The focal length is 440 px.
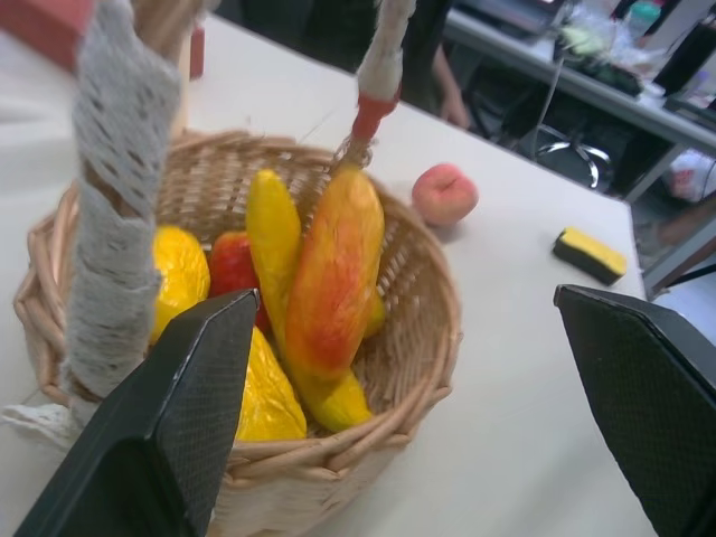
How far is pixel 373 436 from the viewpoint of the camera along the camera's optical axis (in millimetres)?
153

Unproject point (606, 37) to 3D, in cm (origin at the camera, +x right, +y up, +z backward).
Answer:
(68.9, 64.3, -120.0)

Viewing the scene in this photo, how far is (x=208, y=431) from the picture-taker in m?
0.07

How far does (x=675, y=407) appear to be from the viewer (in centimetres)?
6.5

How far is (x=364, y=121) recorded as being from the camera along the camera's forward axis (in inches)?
10.05

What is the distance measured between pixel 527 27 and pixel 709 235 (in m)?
0.71

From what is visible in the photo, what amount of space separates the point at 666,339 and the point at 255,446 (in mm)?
115

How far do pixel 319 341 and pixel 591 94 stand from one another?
3.736 feet

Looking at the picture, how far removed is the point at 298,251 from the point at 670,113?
117.6 cm

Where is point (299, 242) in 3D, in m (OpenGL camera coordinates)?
(-0.035, 0.017, -0.269)

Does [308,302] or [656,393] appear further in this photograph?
[308,302]

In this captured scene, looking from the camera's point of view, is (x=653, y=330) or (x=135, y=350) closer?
(x=653, y=330)

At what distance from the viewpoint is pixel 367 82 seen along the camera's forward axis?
0.23 metres

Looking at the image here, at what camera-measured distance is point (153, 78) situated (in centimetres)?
8.0

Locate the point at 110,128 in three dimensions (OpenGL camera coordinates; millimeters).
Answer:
(-46, 27, -82)

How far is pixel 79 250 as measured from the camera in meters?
0.10

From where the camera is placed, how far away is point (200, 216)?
0.30 meters

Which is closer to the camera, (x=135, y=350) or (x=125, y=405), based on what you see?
(x=125, y=405)

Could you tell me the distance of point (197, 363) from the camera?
69mm

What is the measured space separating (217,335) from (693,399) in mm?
74

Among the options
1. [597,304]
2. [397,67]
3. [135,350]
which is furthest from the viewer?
[397,67]

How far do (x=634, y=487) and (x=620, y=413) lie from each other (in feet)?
0.04

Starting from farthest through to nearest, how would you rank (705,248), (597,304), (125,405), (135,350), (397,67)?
(705,248)
(397,67)
(135,350)
(597,304)
(125,405)
